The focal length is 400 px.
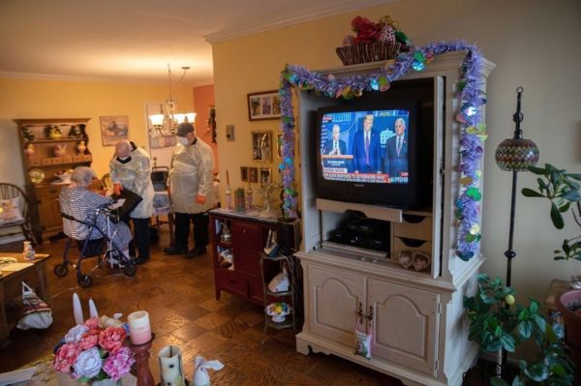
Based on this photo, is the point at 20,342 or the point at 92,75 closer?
the point at 20,342

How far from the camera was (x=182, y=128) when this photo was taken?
443 cm

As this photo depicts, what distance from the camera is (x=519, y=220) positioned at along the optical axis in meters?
2.33

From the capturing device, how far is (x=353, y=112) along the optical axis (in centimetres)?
220

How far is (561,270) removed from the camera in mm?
2240

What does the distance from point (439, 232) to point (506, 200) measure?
2.04 feet

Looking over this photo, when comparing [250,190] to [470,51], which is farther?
[250,190]

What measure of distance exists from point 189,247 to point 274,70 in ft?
9.25

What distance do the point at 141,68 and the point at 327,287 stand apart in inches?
174

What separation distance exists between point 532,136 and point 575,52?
1.52 feet

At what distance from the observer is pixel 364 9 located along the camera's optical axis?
2.70 meters

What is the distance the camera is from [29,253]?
3320mm

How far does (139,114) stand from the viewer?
7.11m

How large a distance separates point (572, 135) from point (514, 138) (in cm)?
42

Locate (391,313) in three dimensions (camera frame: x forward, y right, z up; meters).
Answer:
(2.26, 0.58, -0.69)

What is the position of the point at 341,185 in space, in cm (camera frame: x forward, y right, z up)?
(234, 30, 5)

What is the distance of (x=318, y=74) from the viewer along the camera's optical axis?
2307 mm

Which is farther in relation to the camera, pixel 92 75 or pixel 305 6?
pixel 92 75

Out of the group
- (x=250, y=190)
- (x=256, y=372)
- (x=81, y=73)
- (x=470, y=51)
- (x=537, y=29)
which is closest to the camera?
(x=470, y=51)

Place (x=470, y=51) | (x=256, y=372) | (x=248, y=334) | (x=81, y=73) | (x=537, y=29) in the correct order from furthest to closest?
(x=81, y=73) → (x=248, y=334) → (x=256, y=372) → (x=537, y=29) → (x=470, y=51)

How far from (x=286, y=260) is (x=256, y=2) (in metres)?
1.84

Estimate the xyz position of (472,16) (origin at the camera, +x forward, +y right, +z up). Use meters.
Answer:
(2.31, 1.06, 1.03)

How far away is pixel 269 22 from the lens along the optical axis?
3.18m
